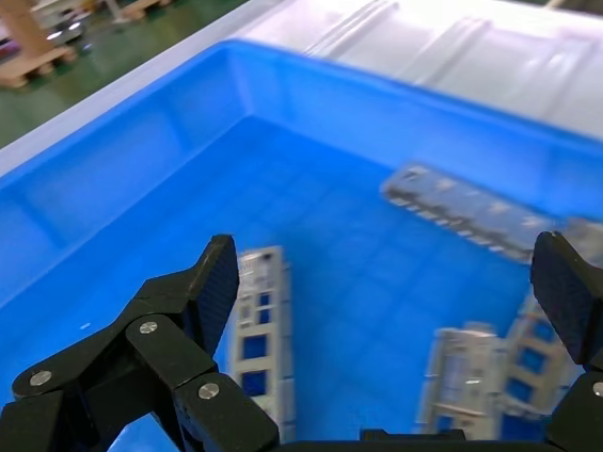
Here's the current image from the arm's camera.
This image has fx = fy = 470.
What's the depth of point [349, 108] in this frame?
38 cm
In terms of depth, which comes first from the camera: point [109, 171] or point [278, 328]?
Point [278, 328]
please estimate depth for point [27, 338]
36 cm
